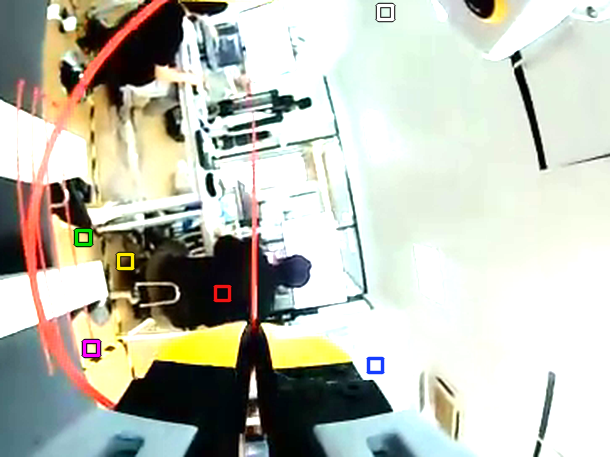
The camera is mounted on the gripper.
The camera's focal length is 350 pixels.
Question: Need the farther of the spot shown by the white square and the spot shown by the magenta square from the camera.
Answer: The spot shown by the white square is further.

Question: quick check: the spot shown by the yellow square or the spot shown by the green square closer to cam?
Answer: The spot shown by the green square is nearer the lens.

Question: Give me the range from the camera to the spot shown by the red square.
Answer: It's 1.70 meters away.

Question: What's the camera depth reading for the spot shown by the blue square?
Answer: About 4.85 meters from the camera.

